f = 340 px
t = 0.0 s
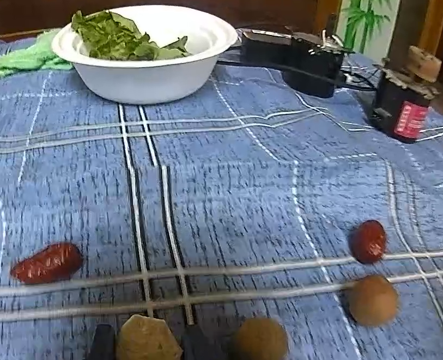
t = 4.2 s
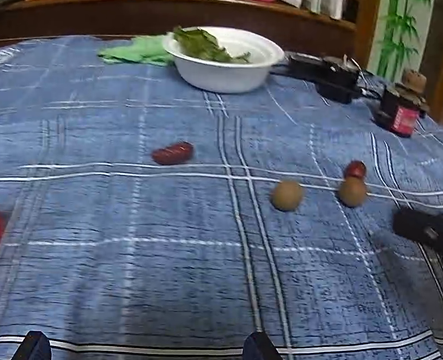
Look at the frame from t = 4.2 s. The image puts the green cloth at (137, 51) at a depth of 49.0 cm.
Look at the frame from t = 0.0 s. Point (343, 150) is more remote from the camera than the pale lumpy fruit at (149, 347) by 10.8 cm.
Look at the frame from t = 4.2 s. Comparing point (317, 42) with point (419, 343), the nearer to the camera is point (419, 343).
